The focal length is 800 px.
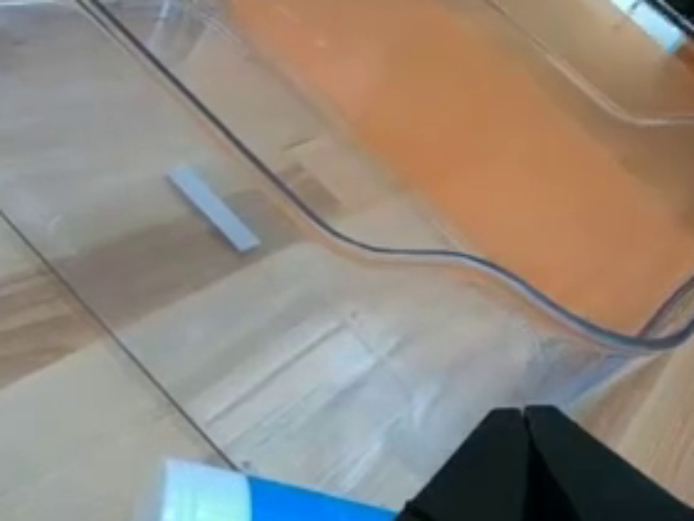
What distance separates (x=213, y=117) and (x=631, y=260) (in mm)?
170

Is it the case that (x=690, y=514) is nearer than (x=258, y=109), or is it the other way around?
(x=690, y=514)

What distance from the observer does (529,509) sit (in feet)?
0.264

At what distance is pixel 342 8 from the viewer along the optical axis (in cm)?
34.7

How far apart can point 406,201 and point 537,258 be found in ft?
0.197

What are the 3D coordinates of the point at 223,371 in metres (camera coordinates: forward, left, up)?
(0.236, 0.035, -0.032)

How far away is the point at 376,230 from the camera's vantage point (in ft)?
1.038

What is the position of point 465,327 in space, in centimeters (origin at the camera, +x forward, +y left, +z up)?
(30.0, -4.6, -2.5)

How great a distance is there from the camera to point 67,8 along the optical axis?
32.5 centimetres

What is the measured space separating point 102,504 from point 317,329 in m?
0.092

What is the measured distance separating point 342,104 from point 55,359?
0.617 ft

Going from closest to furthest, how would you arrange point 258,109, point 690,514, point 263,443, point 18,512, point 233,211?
point 690,514, point 18,512, point 263,443, point 233,211, point 258,109

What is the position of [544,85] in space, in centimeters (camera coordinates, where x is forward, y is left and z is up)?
(30.9, -7.8, 6.8)

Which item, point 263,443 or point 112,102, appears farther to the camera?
point 112,102

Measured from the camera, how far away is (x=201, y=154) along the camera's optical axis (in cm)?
30.1

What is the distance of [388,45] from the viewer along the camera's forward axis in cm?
34.0

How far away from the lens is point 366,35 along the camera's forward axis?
345 millimetres

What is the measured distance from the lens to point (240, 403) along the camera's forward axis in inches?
9.09

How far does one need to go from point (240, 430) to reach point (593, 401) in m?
0.153

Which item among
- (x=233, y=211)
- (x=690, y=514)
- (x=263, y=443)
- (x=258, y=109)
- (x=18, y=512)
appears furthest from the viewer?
(x=258, y=109)

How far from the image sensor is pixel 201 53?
13.60 inches

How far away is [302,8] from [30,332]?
0.200 m

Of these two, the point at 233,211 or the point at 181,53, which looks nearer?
the point at 233,211
